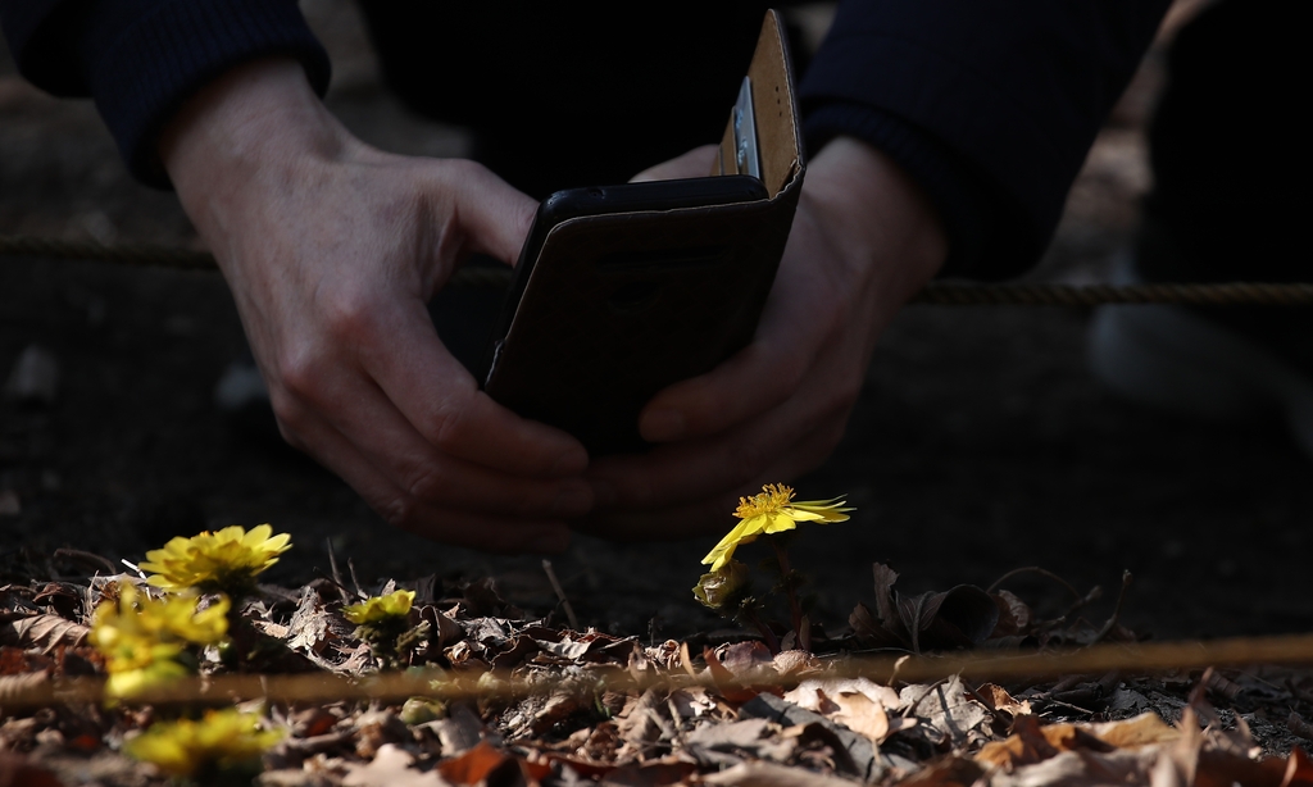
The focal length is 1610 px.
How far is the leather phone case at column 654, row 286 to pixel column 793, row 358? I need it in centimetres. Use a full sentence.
The direct distance between the leather phone case at column 654, row 286 and pixel column 793, row 358 works out to 7.7 cm.
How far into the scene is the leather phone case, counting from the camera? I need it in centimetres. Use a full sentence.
From the lens, the leather phone case is about 48.7 cm away.
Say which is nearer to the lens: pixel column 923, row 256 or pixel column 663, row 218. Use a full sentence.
The nearer to the camera, of pixel column 923, row 256 and pixel column 663, row 218, is pixel column 663, row 218.
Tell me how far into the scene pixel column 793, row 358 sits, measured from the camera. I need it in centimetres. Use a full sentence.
The distance from the camera to pixel column 793, row 358 is 54.5 cm.
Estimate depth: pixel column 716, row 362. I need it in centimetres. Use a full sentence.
The distance between the lens and pixel column 716, row 362 is 54.0 cm.
